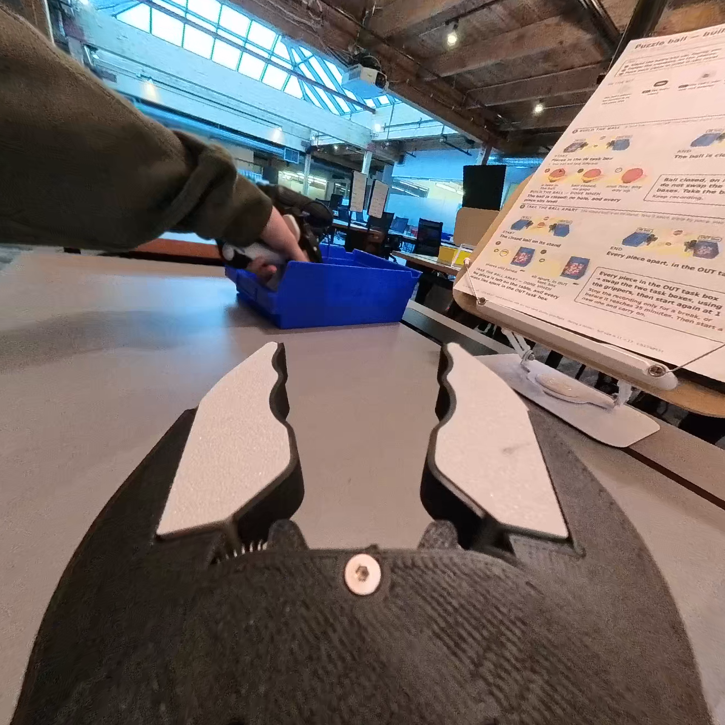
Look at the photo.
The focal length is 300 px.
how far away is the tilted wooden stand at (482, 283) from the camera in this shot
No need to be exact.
~413mm
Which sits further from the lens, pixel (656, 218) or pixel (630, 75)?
pixel (630, 75)
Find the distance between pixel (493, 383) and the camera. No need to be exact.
~101mm
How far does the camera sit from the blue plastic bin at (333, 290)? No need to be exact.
~470mm
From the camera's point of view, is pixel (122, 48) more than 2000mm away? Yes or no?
yes
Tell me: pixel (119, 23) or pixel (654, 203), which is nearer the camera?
pixel (654, 203)
